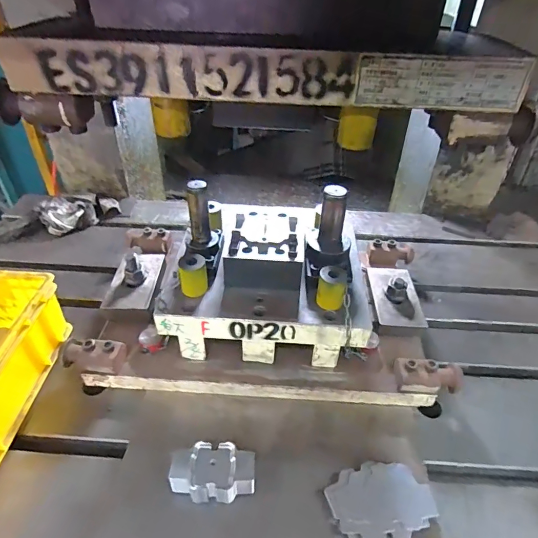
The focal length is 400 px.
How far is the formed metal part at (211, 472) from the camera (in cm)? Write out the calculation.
Edges: (168, 473), (255, 473)
Real span: about 11.2 cm
Span in the image = 255 - 168 = 87 px
Distance = focal length * real span / span in the image = 400 * 11.2 / 87 = 51.5 cm
